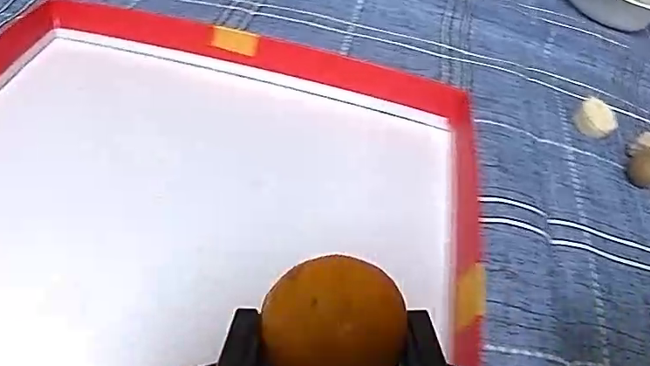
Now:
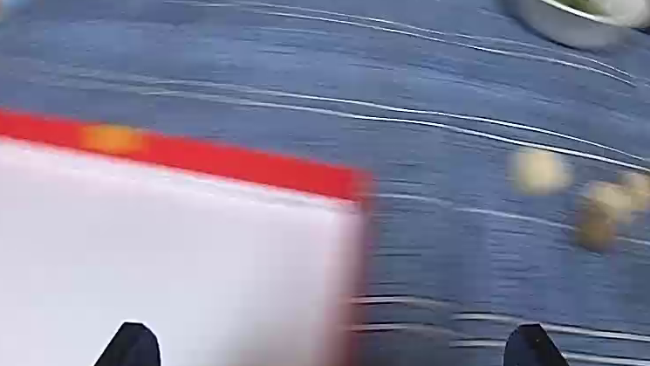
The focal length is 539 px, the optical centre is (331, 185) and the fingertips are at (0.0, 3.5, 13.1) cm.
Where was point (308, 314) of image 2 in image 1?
[427, 209]
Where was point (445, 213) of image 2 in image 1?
[524, 140]
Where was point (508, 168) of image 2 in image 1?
[569, 112]
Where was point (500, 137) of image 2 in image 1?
[558, 88]
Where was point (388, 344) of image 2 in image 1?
[499, 234]
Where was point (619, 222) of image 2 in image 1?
out of view
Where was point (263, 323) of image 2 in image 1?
[382, 217]
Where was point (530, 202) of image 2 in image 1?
[588, 141]
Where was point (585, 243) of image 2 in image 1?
[633, 180]
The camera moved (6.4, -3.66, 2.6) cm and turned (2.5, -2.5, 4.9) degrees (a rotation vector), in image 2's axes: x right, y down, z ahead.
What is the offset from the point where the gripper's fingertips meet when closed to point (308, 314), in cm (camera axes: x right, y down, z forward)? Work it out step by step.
In image 1: (427, 209)
Lens distortion: small
Without the rotation = (427, 209) rotated by (-2.5, 2.5, -4.9) degrees = (454, 224)
Parallax in x = 454 − 308 = 146 px
Pixels from centre = 454 − 331 = 123 px
Depth = (focal length × move right − pixels from centre × move ahead) / parallax = (539 × 6.4 − 123 × 2.6) / 146 = (3449.6 − 319.8) / 146 = 3129.8 / 146 = 21.4 cm
Right of the camera = (x − centre x) × depth / focal length = (308 − 331) × 21.4 / 539 = -0.9 cm
Down from the camera = (y − centre y) × depth / focal length = (314 − 185) × 21.4 / 539 = 5.1 cm
From the fingertips = (right, down, depth) − fingertips = (-0.9, 5.1, 21.4) − (0.0, 3.5, 13.1) = (-0.9, 1.6, 8.3) cm
Between the fingers? no
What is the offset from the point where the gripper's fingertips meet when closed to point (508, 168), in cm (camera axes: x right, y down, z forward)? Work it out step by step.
In image 1: (569, 112)
Lens distortion: too large to triangulate
Depth ≈ 29.3 cm
Right of the camera ≈ 10.0 cm
Down from the camera ≈ -1.0 cm
From the fingertips = (right, down, depth) − fingertips = (10.0, -1.0, 29.3) − (0.0, 3.5, 13.1) = (10.0, -4.5, 16.2) cm
Between the fingers? no
